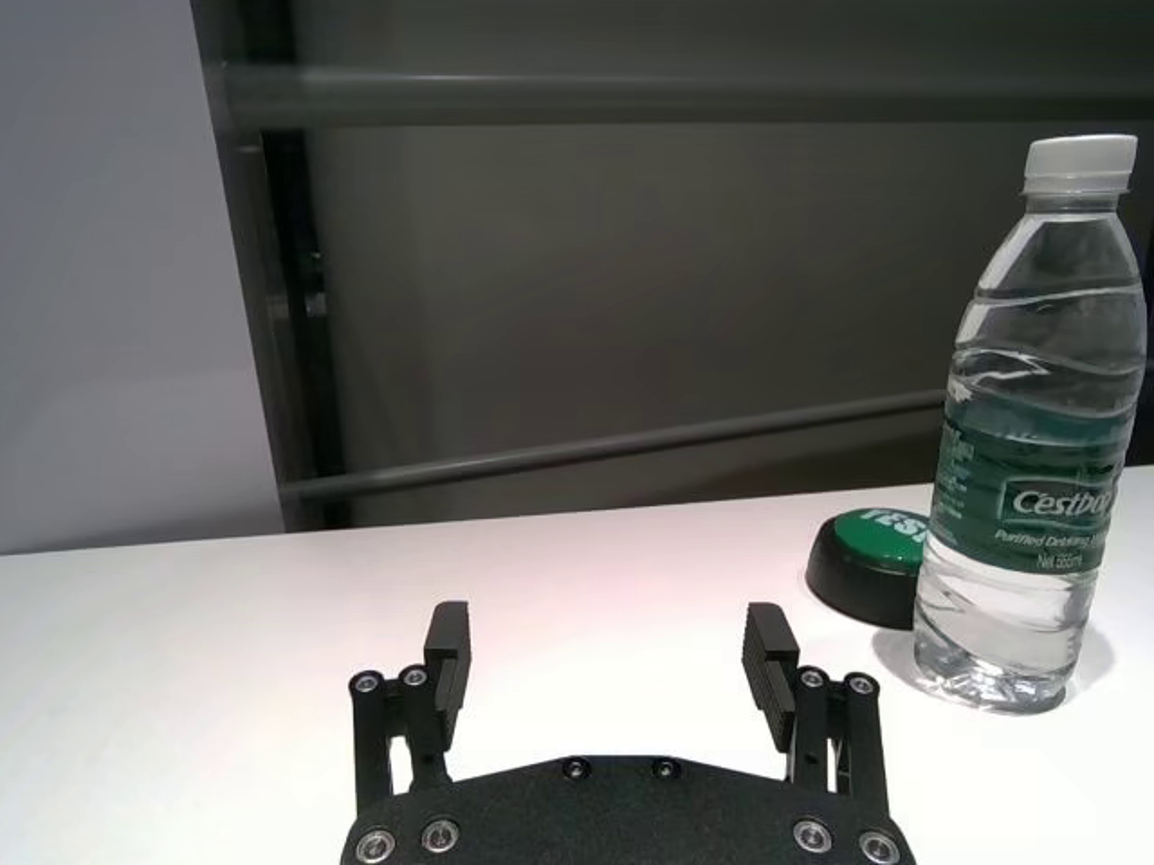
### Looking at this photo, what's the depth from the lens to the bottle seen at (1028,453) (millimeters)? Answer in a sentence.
The bottle seen at (1028,453) has a depth from the camera of 256 mm.

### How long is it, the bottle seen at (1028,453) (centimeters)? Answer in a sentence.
Judging from the image, the bottle seen at (1028,453) is about 22.2 cm long.

